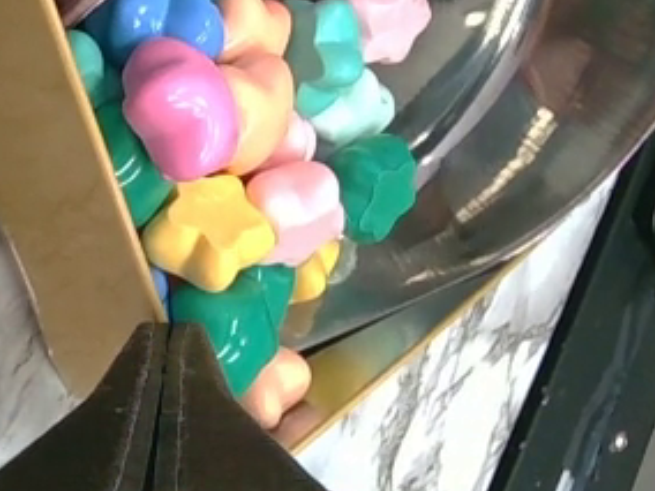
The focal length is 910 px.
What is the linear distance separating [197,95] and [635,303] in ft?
1.151

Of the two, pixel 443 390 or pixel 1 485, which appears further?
pixel 443 390

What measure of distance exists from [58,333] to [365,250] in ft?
0.249

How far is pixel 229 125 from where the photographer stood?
5.61 inches

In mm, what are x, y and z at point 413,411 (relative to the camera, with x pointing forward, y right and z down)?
(308, 28, 55)

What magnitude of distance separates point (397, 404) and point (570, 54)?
130 millimetres

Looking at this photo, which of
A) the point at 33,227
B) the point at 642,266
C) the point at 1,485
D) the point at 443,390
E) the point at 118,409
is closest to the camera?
the point at 1,485

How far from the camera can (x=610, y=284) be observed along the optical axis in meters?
0.421

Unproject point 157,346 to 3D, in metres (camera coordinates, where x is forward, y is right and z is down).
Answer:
(0.126, -0.024, 0.014)

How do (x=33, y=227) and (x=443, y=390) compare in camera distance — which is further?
(x=443, y=390)

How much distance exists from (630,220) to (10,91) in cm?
34.1

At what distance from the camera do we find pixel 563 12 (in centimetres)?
21.8

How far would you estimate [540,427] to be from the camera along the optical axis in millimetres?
390

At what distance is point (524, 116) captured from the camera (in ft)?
0.740

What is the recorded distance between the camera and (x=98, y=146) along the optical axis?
132 mm

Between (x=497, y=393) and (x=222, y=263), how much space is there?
22.1cm

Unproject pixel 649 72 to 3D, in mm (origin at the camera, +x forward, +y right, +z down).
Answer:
(212, 71, -39)

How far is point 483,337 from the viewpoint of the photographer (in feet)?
1.105

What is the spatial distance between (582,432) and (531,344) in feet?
0.251

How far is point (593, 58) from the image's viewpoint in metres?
0.218

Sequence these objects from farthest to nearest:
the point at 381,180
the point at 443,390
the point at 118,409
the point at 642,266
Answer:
the point at 642,266, the point at 443,390, the point at 381,180, the point at 118,409

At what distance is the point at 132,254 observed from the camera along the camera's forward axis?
142mm
